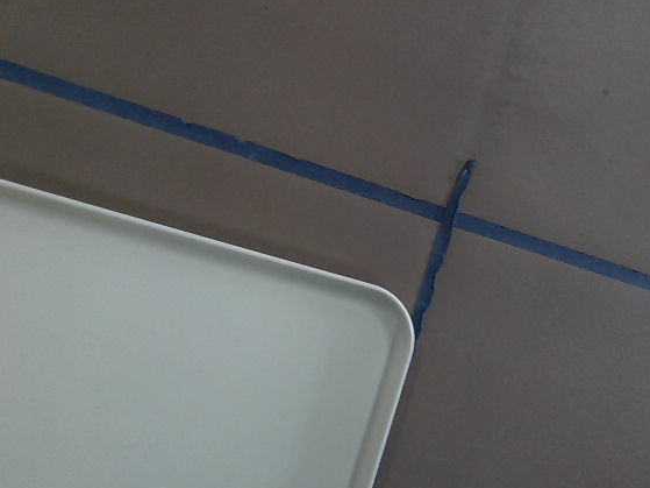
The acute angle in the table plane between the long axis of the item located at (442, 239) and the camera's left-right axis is 72°.
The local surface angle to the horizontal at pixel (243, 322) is 0°.
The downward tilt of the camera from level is 84°.
